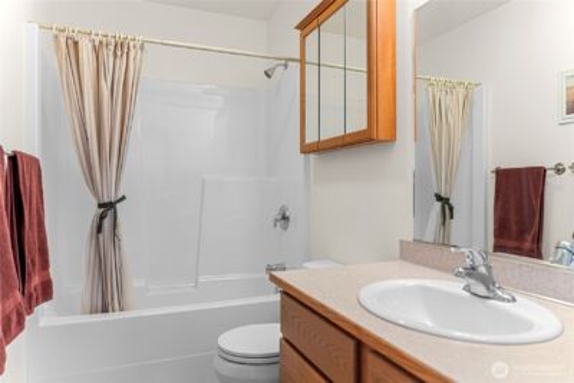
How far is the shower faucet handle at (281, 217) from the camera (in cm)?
265.5
